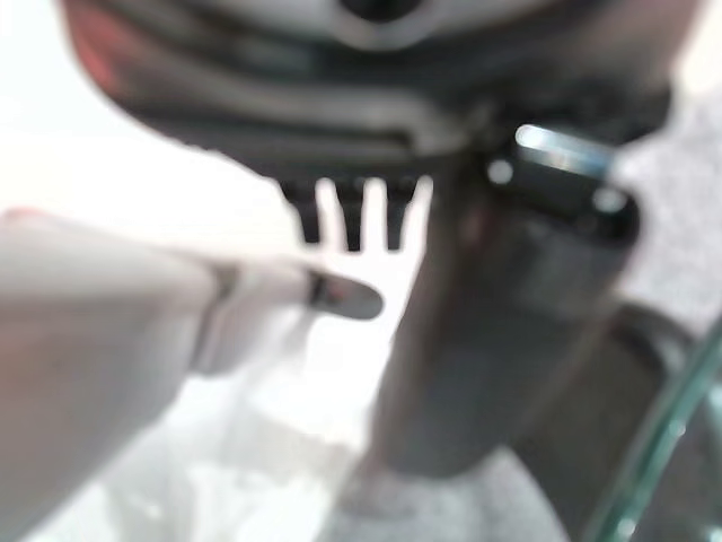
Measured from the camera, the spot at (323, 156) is 6.2 cm away.
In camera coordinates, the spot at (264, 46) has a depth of 4.4 cm.
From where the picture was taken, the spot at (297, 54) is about 4.4 cm away.
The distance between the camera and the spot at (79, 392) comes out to 8.1 cm.
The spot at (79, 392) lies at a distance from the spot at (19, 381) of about 1.4 cm.
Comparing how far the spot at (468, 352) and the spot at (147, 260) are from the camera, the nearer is the spot at (468, 352).
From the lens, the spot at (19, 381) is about 6.8 cm away.
